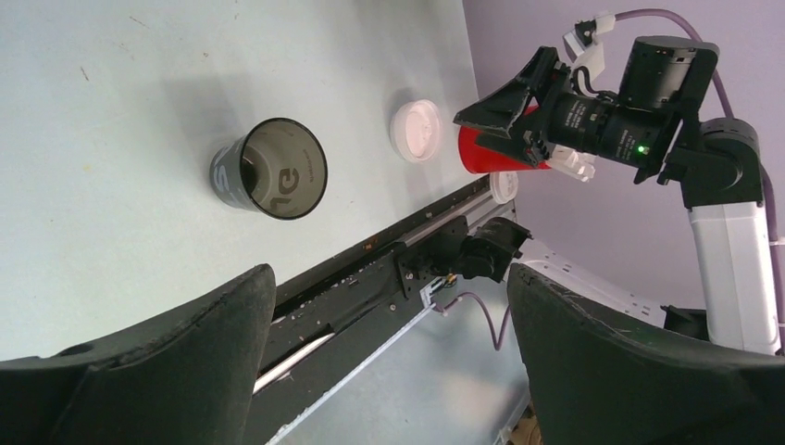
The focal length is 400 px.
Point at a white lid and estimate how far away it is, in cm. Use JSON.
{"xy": [416, 127], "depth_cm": 59.2}
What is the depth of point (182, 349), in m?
0.084
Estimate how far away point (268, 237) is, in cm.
43.9
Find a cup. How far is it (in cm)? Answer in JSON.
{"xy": [268, 171], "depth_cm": 42.1}
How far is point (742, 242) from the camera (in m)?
0.371
